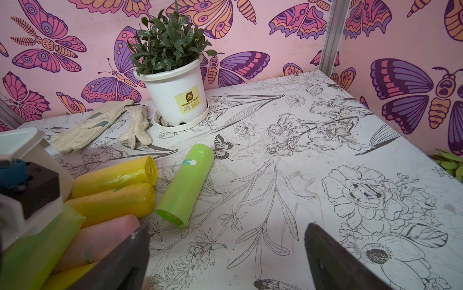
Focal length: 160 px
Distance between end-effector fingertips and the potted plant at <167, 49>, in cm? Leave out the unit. 35.2
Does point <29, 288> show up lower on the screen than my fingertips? yes
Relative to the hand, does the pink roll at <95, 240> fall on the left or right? left
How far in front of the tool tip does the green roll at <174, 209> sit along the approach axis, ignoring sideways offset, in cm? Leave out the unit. 10.4
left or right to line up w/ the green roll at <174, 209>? left
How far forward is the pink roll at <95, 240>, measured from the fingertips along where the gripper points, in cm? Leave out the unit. 7.4
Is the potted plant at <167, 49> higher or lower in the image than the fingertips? higher
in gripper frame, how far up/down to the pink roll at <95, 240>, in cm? 11.5 down
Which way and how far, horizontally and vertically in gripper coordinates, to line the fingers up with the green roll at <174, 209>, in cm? 7.7 to the left; 9.5 down
